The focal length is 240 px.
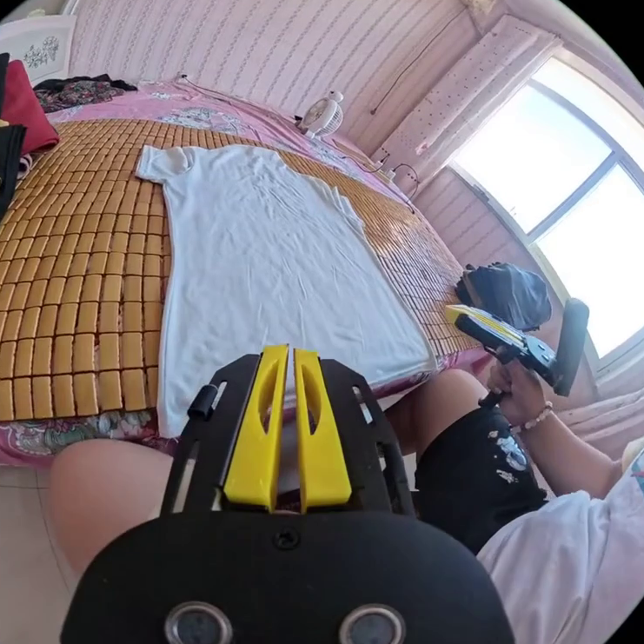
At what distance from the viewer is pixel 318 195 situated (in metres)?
0.639

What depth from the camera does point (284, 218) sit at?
47.0 cm

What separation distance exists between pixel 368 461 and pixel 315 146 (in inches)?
52.03

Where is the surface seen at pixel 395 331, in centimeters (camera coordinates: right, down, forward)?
(13.8, 1.6, 45.3)

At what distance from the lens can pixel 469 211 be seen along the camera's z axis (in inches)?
61.30

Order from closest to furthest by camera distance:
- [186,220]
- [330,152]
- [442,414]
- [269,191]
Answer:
[186,220] → [442,414] → [269,191] → [330,152]

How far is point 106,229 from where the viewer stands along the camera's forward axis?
234 millimetres

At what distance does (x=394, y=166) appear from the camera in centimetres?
184.9

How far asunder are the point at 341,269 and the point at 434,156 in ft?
5.935

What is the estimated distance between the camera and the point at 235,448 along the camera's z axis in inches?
2.57

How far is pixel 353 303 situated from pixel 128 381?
35.1 cm

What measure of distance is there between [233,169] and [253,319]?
0.428 metres

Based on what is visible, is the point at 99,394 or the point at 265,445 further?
the point at 99,394

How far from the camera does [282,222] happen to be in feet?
1.496

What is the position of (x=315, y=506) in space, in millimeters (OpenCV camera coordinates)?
(-1, 50, 55)

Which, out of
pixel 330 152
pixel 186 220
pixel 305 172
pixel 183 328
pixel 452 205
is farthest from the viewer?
pixel 452 205

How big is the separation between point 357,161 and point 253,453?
5.244 feet

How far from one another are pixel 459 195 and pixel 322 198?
1.564m

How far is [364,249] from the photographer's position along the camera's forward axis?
573 millimetres

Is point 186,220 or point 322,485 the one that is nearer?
point 322,485

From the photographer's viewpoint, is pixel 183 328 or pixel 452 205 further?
pixel 452 205

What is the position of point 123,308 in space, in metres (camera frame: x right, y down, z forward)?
(-0.208, -0.020, 0.205)

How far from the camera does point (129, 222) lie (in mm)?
261
